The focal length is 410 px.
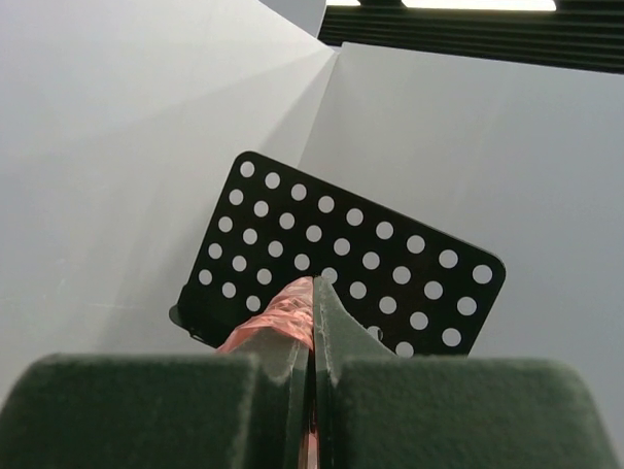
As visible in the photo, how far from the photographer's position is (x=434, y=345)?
50.0cm

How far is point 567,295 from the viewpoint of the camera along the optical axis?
562mm

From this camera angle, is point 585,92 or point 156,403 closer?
point 156,403

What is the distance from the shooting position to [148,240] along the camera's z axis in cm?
76.7

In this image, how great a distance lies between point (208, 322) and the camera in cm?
59.3

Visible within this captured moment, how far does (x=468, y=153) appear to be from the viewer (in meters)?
0.69

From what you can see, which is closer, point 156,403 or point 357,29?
point 156,403

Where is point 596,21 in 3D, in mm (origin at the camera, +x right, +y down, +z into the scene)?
(1995, -1493, 2774)

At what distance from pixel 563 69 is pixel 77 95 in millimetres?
737

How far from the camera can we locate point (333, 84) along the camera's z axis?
905mm

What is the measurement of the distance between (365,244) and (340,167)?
369 millimetres

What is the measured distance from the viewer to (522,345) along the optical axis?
1.938 ft

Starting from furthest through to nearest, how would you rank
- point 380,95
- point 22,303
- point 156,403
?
point 380,95 → point 22,303 → point 156,403

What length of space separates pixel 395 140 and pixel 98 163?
0.53 meters

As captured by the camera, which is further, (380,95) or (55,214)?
(380,95)

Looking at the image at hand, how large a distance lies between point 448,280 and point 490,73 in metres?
0.40

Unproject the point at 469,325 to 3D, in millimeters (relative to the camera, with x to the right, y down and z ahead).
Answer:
(191, 110, 486)

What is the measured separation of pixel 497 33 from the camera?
338.5 cm

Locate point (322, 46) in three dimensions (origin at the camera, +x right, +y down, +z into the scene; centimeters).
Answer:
(2.3, -40.0, 85.9)

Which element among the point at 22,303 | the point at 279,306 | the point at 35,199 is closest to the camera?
the point at 279,306

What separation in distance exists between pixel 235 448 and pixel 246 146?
0.83m

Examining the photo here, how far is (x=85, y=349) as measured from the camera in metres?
0.77

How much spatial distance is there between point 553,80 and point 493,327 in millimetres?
391
